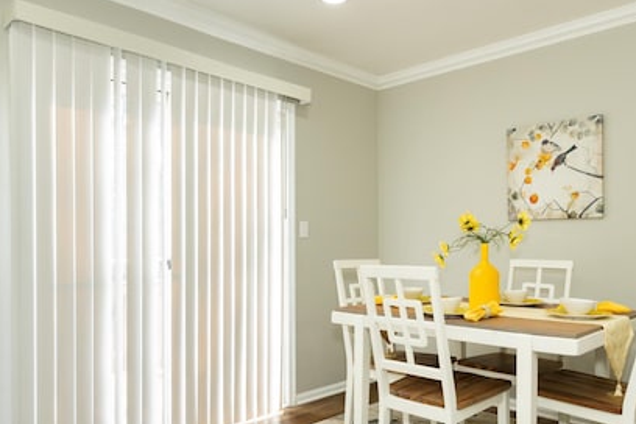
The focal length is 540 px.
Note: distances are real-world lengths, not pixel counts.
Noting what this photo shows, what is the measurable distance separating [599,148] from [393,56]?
1.66 metres

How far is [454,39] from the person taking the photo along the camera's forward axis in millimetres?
3685

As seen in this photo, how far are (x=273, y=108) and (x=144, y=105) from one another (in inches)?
37.1

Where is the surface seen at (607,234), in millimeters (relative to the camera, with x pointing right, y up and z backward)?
(1764, -137, -3102)

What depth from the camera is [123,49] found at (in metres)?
2.96

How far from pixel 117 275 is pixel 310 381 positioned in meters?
1.66

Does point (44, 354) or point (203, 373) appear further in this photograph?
point (203, 373)

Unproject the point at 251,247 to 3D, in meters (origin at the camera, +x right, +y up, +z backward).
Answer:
(-0.42, -0.23, -3.56)

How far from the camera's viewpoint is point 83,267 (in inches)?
111

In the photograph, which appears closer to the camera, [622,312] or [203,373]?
[622,312]

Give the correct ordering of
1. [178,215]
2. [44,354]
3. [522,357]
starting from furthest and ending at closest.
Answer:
[178,215] > [44,354] > [522,357]

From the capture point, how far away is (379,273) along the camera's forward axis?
7.76ft

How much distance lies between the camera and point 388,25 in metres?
3.50

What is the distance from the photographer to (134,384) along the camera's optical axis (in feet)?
9.67

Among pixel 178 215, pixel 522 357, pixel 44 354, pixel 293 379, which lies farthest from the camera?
pixel 293 379

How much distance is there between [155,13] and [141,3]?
89 mm

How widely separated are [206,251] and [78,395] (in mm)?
1012

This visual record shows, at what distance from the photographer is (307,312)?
3.92 m

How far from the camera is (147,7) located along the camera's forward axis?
125 inches

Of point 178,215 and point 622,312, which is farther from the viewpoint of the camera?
point 178,215

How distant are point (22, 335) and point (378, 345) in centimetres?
163

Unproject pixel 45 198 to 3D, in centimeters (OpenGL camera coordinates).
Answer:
(-128, 6, -270)

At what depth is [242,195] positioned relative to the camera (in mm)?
3517
